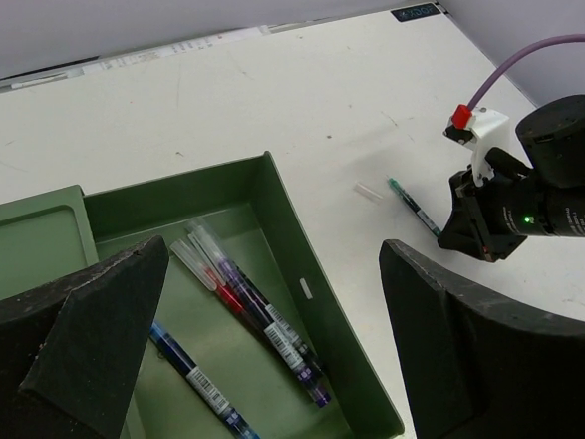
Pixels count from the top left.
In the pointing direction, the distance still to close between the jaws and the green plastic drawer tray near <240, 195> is 11.5 cm.
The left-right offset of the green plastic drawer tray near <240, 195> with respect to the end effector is 3.0 cm to the left.
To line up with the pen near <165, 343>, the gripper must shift left.
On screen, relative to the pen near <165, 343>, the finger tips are higher.
